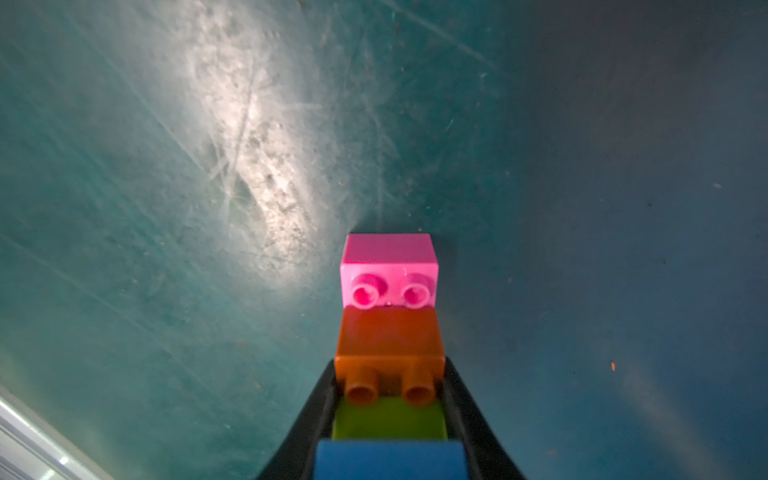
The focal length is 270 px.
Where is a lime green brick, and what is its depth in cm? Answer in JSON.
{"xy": [393, 421], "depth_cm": 7.3}
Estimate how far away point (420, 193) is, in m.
0.094
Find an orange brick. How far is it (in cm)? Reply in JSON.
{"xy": [390, 354], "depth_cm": 7.5}
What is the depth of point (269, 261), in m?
0.105
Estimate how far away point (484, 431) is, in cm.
6.1
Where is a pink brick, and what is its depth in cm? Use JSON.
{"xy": [388, 264], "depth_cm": 8.3}
